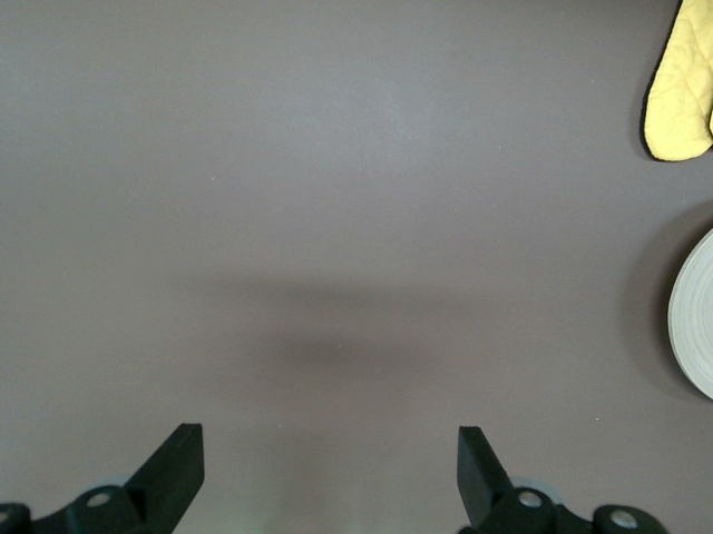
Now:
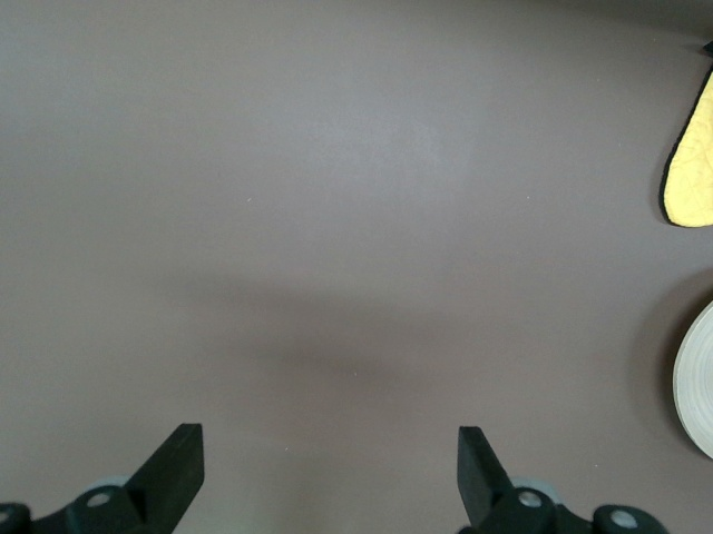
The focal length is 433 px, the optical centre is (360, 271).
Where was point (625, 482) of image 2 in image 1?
[627, 431]
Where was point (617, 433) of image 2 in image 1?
[615, 382]
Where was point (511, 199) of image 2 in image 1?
[482, 150]
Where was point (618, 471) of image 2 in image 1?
[619, 421]
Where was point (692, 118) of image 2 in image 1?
[669, 42]
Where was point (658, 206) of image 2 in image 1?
[640, 142]
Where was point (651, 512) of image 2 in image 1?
[656, 459]
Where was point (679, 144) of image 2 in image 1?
[656, 72]
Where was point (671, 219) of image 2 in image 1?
[654, 155]
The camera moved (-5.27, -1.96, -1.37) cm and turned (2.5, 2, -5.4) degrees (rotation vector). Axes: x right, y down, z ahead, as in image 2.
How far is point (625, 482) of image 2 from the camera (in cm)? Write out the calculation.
Match in image 1: (627, 431)
Lens distortion: small
With the camera's turn undone = (627, 431) rotated by (-2.5, -2, 5.4) degrees = (594, 473)
Shift in x = 594 - 625 = -31 px
Pixels from centre = 594 - 360 = 234 px
Depth = (focal length * move right - pixels from centre * move ahead) / shift = (433 * (-5.27) - 234 * (-1.37)) / (-31) = (-2281.91 - (-320.58)) / (-31) = -1961.33 / (-31) = 63.3 cm
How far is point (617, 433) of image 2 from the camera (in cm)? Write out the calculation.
Match in image 1: (615, 382)
Lens distortion: small
With the camera's turn undone = (615, 382) rotated by (-2.5, -2, 5.4) degrees = (586, 423)
Shift in x = 586 - 617 = -31 px
Pixels from centre = 586 - 360 = 226 px
Depth = (focal length * move right - pixels from centre * move ahead) / shift = (433 * (-5.27) - 226 * (-1.37)) / (-31) = (-2281.91 - (-309.62)) / (-31) = -1972.29 / (-31) = 63.6 cm
